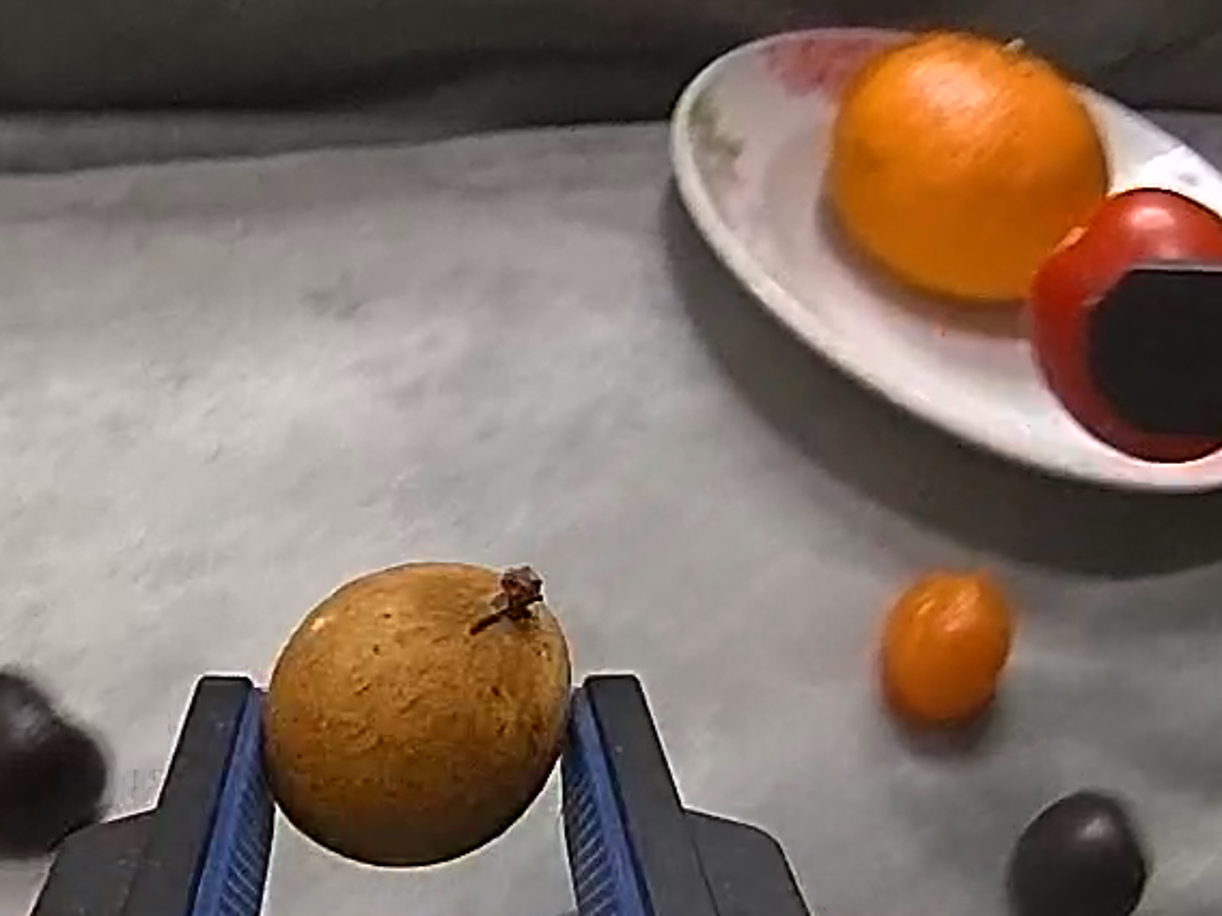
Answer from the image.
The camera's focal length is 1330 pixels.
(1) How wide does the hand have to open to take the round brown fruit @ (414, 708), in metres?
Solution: My estimate is 0.026 metres.
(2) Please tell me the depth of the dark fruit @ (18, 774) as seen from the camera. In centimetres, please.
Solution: Roughly 18.0 centimetres.
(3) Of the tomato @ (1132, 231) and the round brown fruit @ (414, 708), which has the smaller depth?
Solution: The round brown fruit is closer.
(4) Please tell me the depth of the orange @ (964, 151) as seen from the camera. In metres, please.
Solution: Close to 0.280 metres.
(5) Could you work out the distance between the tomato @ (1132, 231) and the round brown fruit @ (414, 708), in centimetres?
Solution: Best guess: 10.1 centimetres.
